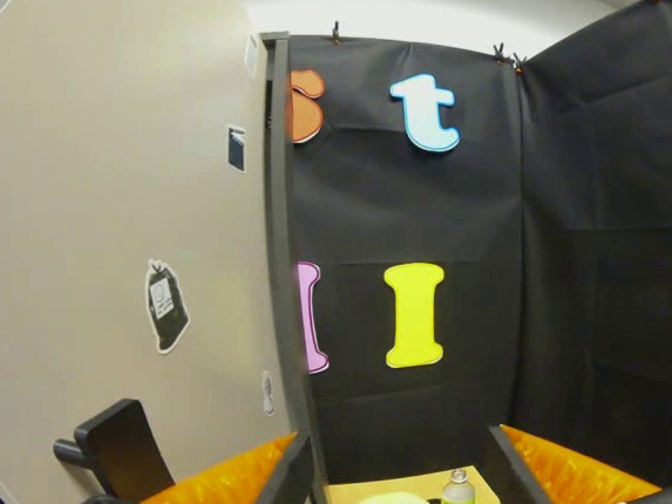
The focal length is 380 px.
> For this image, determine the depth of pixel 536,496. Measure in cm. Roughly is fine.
about 7 cm
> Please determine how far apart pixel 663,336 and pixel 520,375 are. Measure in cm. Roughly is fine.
about 49 cm
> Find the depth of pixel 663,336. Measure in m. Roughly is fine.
about 0.55 m
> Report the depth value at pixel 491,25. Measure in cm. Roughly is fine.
about 104 cm
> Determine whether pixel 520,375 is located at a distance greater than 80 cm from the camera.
yes
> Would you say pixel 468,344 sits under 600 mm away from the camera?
no
